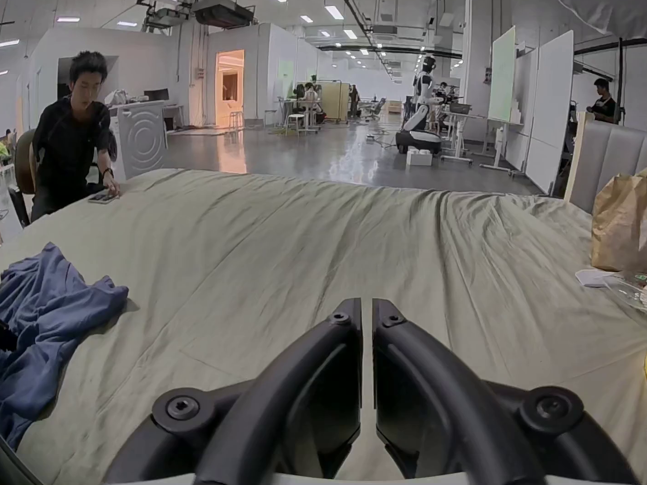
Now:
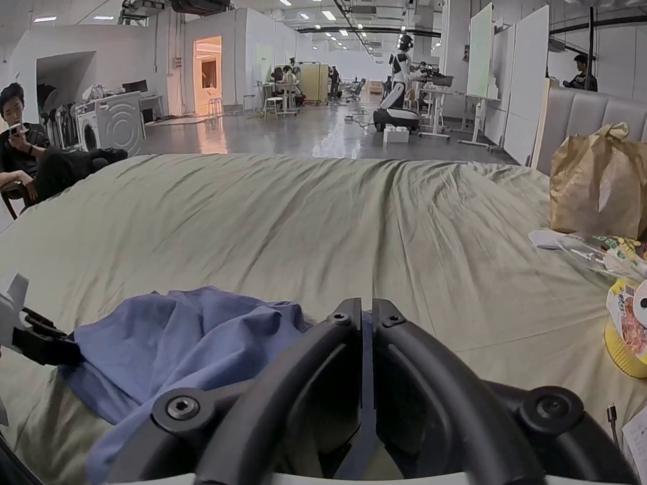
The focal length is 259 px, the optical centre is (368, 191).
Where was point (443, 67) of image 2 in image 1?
[464, 89]
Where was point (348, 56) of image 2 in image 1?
[367, 75]
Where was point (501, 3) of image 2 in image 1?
[521, 25]
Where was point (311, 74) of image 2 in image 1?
[332, 92]
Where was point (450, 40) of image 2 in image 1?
[471, 62]
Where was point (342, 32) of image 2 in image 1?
[363, 51]
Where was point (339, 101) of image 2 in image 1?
[359, 120]
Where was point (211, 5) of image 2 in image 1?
[235, 19]
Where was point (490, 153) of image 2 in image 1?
[512, 178]
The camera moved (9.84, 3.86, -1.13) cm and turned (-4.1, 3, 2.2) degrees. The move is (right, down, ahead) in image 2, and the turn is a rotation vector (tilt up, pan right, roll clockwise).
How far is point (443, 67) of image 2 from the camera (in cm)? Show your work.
Match in image 1: (464, 89)
Lens distortion: too large to triangulate
Depth ~ 508.3 cm
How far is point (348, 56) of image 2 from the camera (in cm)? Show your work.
Match in image 1: (367, 75)
Lens distortion: too large to triangulate
Depth ~ 647.2 cm
